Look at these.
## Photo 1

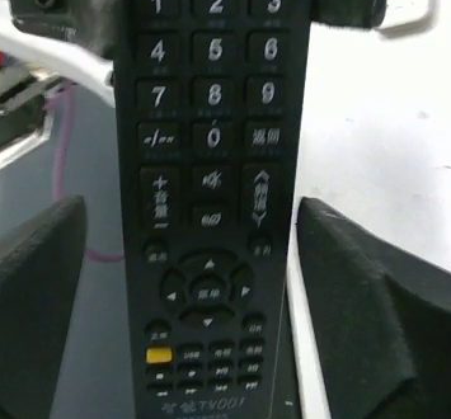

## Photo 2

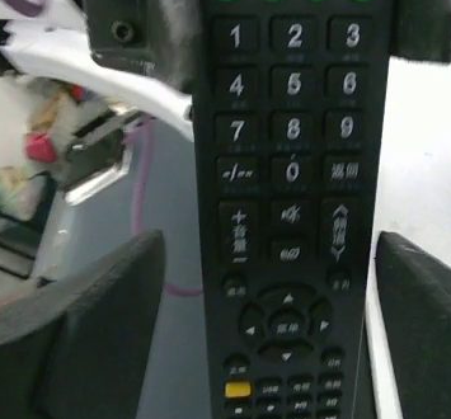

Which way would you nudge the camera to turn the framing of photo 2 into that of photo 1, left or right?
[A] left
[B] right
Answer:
B
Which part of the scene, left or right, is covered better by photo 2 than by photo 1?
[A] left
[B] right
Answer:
A
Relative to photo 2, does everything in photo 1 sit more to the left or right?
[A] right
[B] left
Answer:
B
